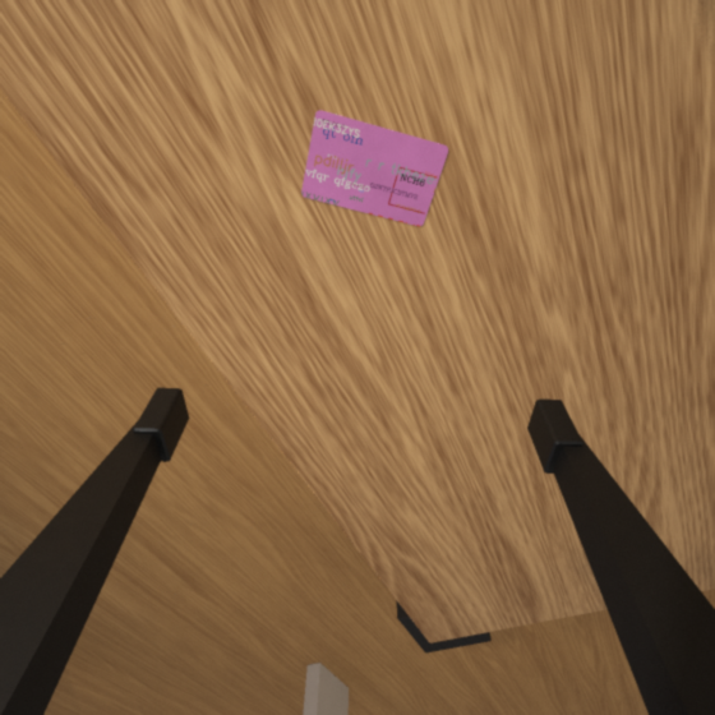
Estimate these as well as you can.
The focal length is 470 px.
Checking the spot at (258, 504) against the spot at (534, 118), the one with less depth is the spot at (534, 118).
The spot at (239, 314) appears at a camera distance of 372 millimeters.
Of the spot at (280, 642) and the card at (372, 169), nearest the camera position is the card at (372, 169).
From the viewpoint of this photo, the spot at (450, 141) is 297 millimeters away.
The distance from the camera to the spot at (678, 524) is 520 millimeters.
